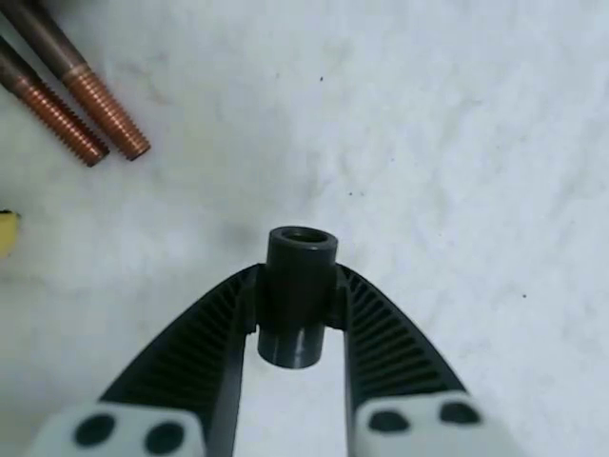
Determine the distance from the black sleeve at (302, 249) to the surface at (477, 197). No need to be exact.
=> They're about 7 centimeters apart.
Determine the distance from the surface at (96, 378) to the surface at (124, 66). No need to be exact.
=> They're about 12 centimeters apart.
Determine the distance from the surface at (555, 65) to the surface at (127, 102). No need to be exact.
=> They're about 14 centimeters apart.
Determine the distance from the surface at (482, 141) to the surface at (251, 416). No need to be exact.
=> They're about 14 centimeters apart.
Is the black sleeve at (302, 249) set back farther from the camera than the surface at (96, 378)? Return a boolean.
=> false
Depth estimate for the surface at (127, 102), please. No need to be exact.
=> Maybe 14 centimeters.
